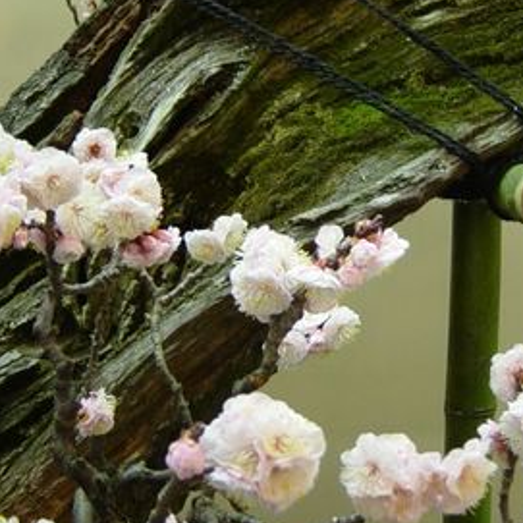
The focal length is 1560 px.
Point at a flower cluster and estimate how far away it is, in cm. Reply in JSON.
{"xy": [298, 276], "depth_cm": 34.6}
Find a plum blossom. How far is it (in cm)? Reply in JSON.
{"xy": [263, 450], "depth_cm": 30.5}
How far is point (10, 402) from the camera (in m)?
0.493
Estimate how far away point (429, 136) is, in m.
0.509
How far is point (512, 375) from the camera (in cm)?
39.5
